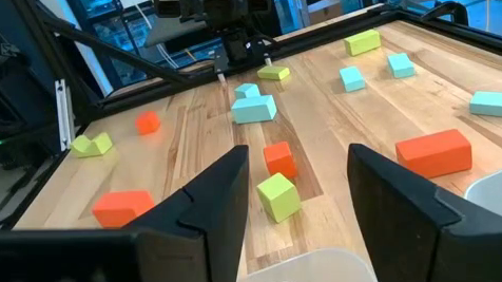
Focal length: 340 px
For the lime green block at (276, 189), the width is 1.4 inches.
